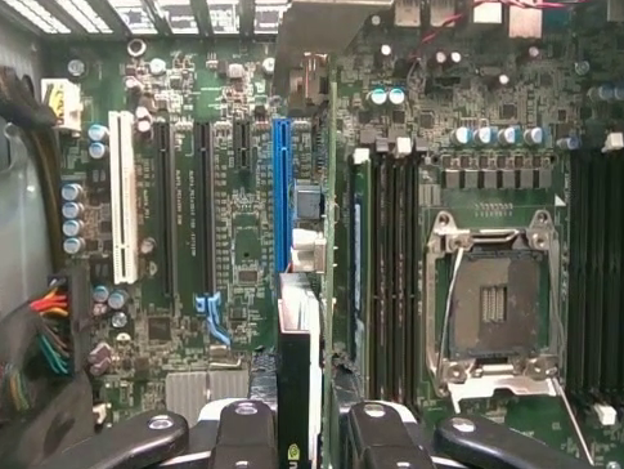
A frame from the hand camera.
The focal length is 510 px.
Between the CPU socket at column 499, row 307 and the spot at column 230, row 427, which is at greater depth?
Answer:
CPU socket at column 499, row 307
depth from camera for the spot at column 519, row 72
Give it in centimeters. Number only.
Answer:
27.8
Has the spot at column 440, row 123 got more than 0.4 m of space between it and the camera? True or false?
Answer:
False.
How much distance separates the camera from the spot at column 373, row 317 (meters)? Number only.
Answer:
0.278
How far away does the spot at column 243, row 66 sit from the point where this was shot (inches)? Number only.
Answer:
10.2
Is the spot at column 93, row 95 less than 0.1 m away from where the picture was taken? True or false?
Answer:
False.
